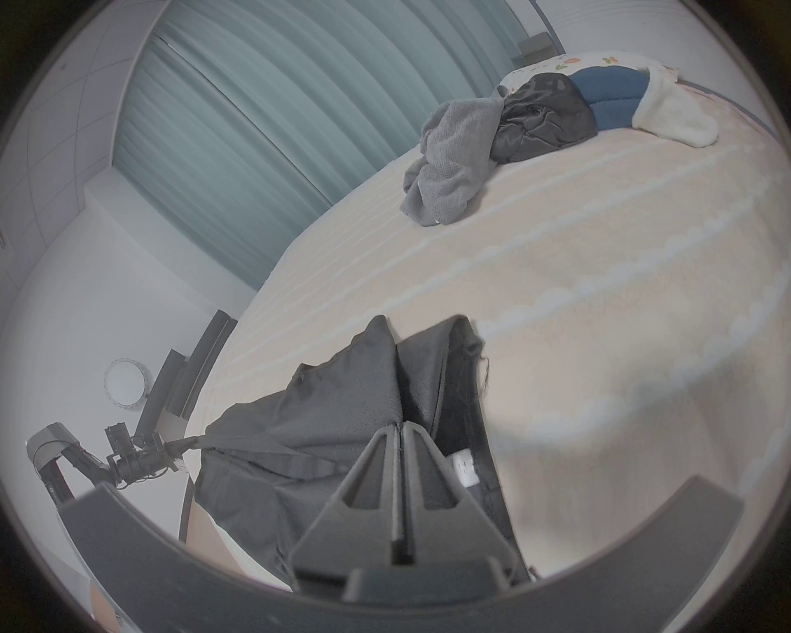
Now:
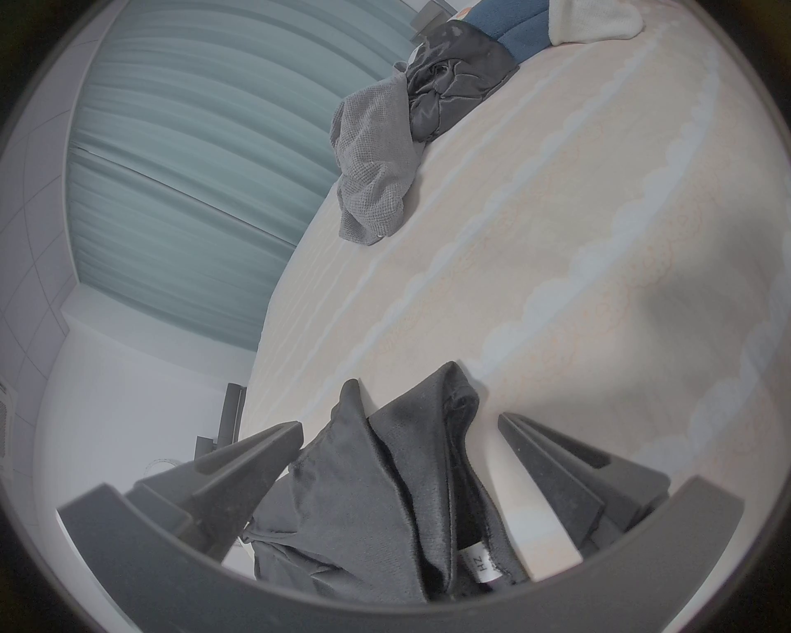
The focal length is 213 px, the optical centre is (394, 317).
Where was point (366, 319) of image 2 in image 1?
[408, 279]
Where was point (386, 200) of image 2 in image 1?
[456, 197]
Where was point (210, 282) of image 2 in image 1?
[237, 208]
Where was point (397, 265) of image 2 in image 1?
[448, 248]
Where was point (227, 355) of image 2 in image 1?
[226, 282]
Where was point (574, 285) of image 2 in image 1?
[572, 295]
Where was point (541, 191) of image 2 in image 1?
[572, 234]
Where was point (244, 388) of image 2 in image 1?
[232, 319]
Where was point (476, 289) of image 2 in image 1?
[507, 280]
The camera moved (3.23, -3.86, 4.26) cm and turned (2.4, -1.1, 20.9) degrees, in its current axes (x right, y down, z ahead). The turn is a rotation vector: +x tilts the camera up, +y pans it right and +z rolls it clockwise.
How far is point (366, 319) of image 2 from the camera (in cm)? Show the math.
Match in image 1: (408, 279)
Lens distortion: small
Without the rotation = (408, 279) rotated by (-2.4, 1.1, -20.9) degrees = (399, 285)
Parallax in y = 285 - 319 = -34 px
Pixels from centre = 285 - 317 = -32 px
Depth = (focal length · move down - pixels from centre · move ahead) / parallax = (213 · (-3.86) - (-32) · 4.26) / (-34) = (-822.18 - (-136.32)) / (-34) = -685.86 / (-34) = 20.2 cm
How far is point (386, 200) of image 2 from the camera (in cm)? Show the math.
Match in image 1: (456, 197)
Lens distortion: too large to triangulate
Depth by eye ≈ 19.7 cm
